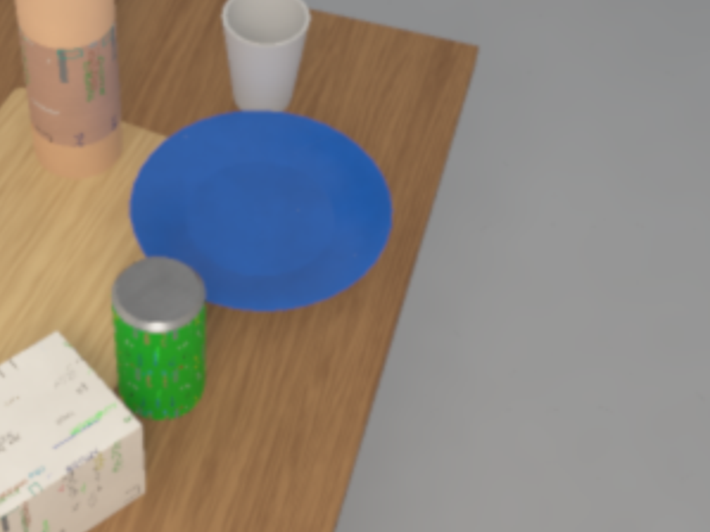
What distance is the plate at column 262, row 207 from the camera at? 4.1 feet
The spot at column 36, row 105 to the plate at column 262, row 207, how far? 0.7 feet
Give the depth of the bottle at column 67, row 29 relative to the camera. 3.7 feet
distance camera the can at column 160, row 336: 3.4 feet
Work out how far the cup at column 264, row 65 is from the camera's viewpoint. 4.2 feet
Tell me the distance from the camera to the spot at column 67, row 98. 3.9 feet
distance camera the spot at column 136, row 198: 4.1 feet
